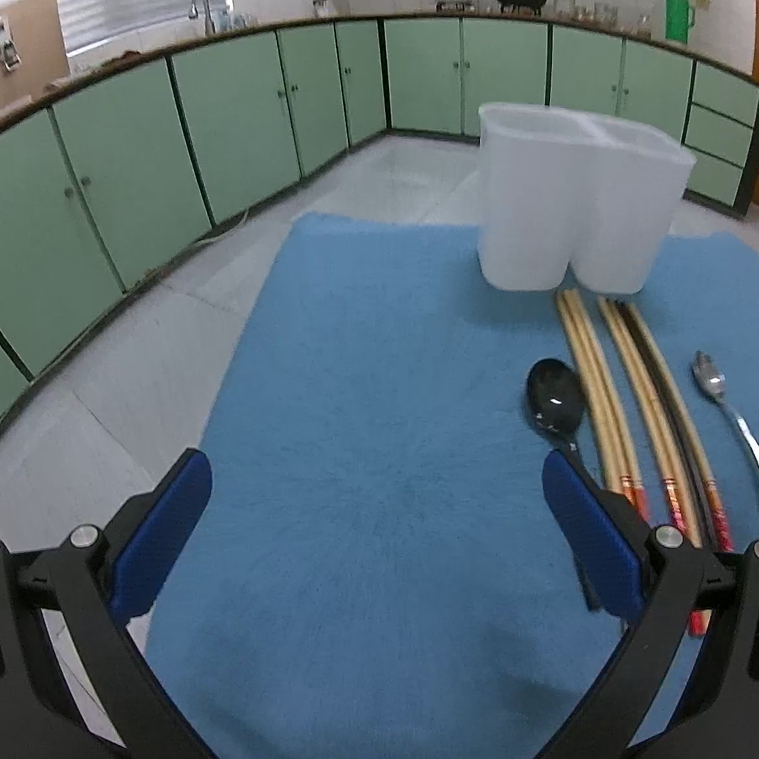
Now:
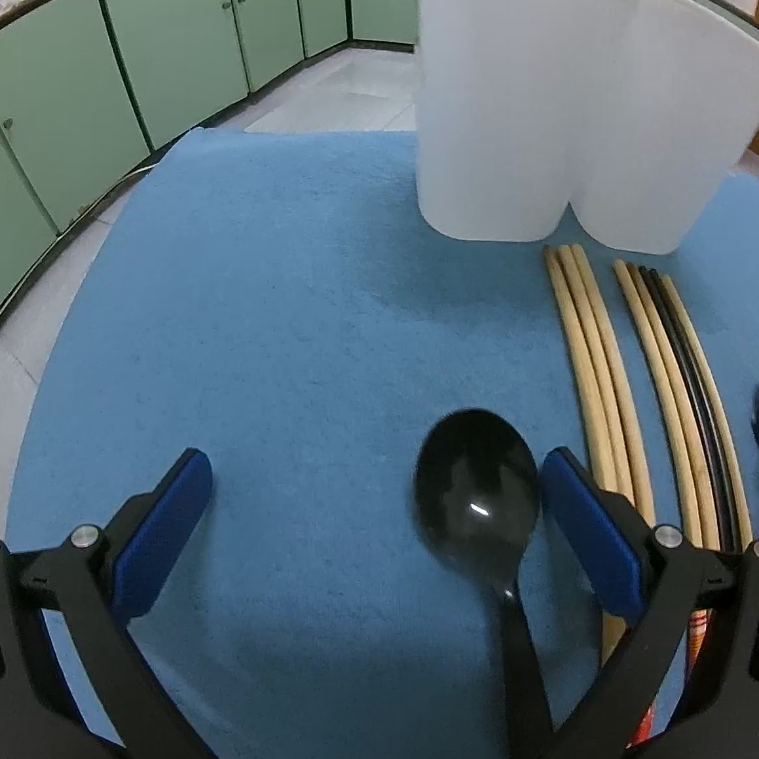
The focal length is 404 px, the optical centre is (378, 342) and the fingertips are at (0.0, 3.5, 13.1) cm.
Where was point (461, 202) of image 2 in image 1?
[508, 268]
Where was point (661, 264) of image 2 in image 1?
[631, 300]
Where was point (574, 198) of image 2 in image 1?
[572, 260]
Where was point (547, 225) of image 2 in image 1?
[557, 278]
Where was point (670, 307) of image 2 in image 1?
[637, 329]
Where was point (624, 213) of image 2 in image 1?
[603, 268]
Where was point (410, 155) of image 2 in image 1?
[474, 238]
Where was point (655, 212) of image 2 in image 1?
[622, 266]
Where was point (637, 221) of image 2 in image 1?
[612, 272]
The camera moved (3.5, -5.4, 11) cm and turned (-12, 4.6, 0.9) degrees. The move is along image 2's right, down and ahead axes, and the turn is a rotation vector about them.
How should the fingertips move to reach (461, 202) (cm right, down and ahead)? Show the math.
Same point in image 1: (508, 268)
Lens distortion: small
With the camera's turn undone = (508, 268) rotated by (12, -4.6, -0.9) degrees = (478, 177)
Shift in y = 177 - 202 = -25 px
Pixels from centre = 177 - 342 = -165 px
Depth = (focal length · move down - pixels from centre · move ahead) / shift = (404 · (-5.4) - (-165) · 11) / (-25) = (-2181.6 - (-1815)) / (-25) = -366.6 / (-25) = 14.7 cm
Right of the camera ≈ 3.2 cm
Down from the camera ≈ -5.4 cm
From the fingertips = (right, down, depth) - fingertips = (3.2, -5.4, 14.7) - (0.0, 3.5, 13.1) = (3.2, -8.9, 1.6) cm
Would the fingertips close on that exact spot? no
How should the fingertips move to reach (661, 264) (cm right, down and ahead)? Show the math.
Same point in image 1: (631, 300)
Lens distortion: large, but it mostly cancels out here
With the camera's turn undone = (631, 300) rotated by (12, -4.6, -0.9) degrees = (597, 211)
Shift in x = 597 - 661 = -64 px
Pixels from centre = 597 - 378 = 219 px
Depth = (focal length · move right - pixels from centre · move ahead) / shift = (404 · 3.5 - 219 · 11) / (-64) = (1414 - 2409) / (-64) = -995 / (-64) = 15.5 cm
Right of the camera ≈ 13.4 cm
Down from the camera ≈ -3.7 cm
From the fingertips = (right, down, depth) - fingertips = (13.4, -3.7, 15.5) - (0.0, 3.5, 13.1) = (13.4, -7.2, 2.4) cm
Would the fingertips close on that exact spot? no
